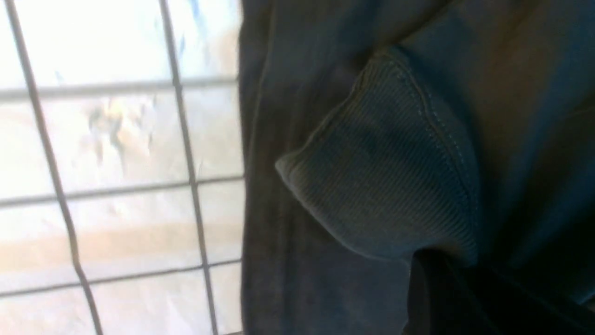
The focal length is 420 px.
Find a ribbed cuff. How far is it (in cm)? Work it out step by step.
Location: (386, 171)
Endpoints: (332, 110), (477, 254)
Size in pixels = √((477 - 332)² + (254 - 110)²) = 204 px
Real size ≈ 6.2 cm
Distance = focal length × real size / size in pixels = 420 × 6.2 / 204 = 12.8 cm
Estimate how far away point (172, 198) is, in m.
0.17
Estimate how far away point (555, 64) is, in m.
0.15
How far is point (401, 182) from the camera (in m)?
0.14
